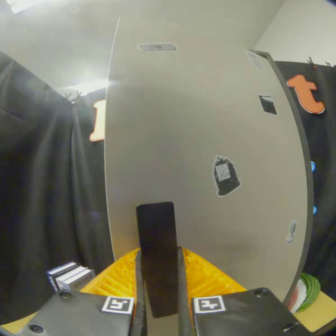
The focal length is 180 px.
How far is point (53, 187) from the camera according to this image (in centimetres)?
81.1

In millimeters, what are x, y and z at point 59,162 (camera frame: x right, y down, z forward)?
(-602, -39, 902)

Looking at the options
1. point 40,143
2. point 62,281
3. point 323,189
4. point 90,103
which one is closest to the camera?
point 62,281

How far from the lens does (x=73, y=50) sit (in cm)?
129.4

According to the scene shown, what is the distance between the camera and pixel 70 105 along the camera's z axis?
109.2cm

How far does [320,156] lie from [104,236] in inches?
46.50

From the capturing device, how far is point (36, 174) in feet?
2.41

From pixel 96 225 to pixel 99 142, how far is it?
554 mm

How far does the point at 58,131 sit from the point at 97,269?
933 millimetres

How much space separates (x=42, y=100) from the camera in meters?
0.81

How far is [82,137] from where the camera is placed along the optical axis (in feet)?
3.43

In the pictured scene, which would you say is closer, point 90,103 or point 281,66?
point 281,66

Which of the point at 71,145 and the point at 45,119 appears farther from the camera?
the point at 71,145

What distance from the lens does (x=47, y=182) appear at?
0.79 meters

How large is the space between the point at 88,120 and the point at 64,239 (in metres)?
0.85

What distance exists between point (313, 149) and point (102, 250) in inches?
47.78

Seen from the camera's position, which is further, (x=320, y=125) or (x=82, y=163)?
(x=82, y=163)

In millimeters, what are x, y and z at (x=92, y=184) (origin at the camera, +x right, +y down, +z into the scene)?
(-413, 99, 953)

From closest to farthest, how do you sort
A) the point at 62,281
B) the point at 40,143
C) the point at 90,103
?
the point at 62,281, the point at 40,143, the point at 90,103

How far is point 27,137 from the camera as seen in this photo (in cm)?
71.7

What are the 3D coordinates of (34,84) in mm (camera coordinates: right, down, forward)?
(-740, -544, 720)

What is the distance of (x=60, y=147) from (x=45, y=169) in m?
0.20

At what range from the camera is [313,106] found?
0.66 m
